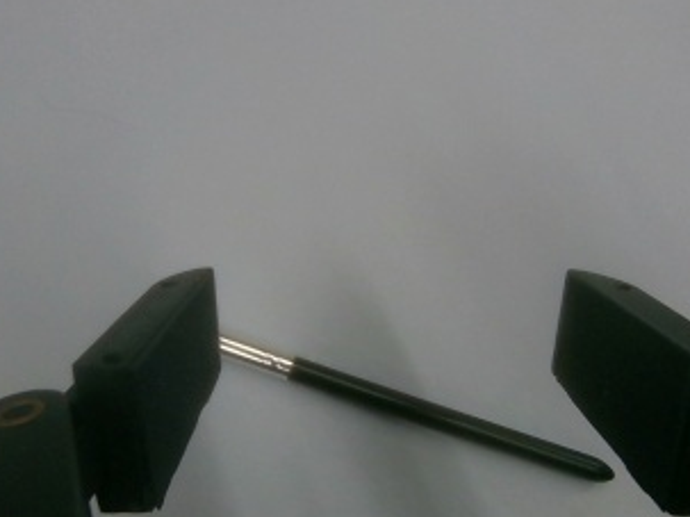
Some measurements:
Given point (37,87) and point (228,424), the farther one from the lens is point (37,87).
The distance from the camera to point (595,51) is 219mm.
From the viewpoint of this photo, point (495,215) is 188mm away.
